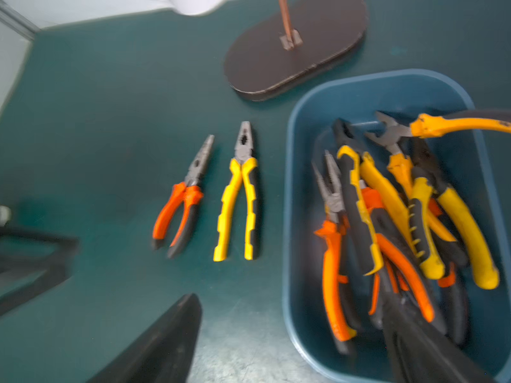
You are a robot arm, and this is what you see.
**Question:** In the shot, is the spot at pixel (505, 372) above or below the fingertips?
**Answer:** below

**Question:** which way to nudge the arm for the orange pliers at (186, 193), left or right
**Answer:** left

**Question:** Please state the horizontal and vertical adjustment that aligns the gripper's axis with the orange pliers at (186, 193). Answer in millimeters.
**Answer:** left 139 mm; down 48 mm

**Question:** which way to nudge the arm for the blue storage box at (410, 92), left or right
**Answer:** right

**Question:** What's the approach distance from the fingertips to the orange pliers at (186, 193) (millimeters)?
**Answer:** approx. 192 mm

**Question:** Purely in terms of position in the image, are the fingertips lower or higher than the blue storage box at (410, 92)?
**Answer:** lower

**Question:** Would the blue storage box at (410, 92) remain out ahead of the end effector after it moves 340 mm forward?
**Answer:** no

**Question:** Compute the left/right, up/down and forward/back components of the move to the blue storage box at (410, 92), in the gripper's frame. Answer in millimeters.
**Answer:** right 131 mm; up 69 mm; forward 194 mm

